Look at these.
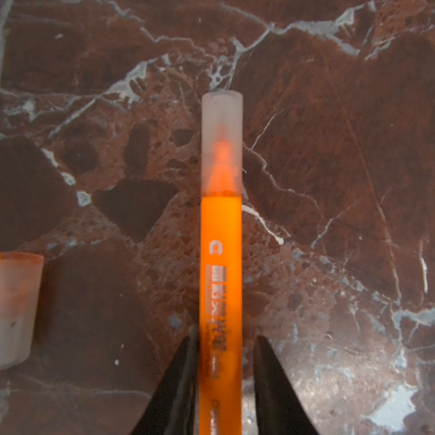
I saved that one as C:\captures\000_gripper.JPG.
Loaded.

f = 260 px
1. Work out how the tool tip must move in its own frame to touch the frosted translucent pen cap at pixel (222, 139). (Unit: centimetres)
Left by 0.0 centimetres, up by 6.4 centimetres, forward by 3.3 centimetres.
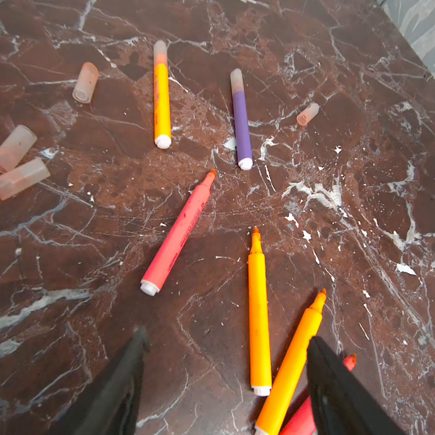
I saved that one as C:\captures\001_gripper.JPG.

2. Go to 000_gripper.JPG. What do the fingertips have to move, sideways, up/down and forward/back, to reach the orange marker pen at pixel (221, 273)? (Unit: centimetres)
Left by 0.1 centimetres, up by 2.8 centimetres, forward by 0.8 centimetres.
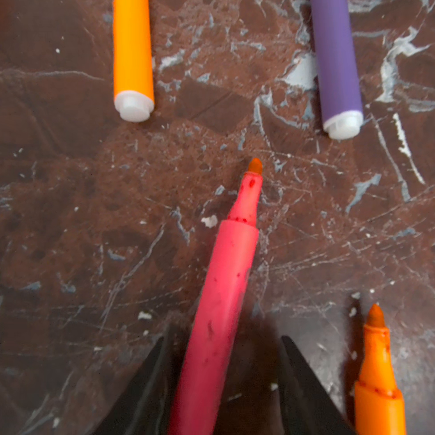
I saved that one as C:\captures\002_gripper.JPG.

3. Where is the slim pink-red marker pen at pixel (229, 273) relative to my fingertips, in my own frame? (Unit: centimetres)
Right by 0.2 centimetres, up by 2.9 centimetres, forward by 0.7 centimetres.
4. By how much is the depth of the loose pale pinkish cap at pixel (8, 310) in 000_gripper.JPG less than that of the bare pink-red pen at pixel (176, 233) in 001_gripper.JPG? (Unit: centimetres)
12.6 centimetres.
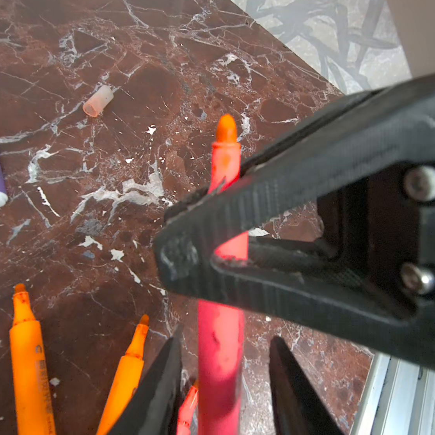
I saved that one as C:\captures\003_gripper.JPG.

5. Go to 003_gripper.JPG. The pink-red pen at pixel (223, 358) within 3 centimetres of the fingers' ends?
Yep.
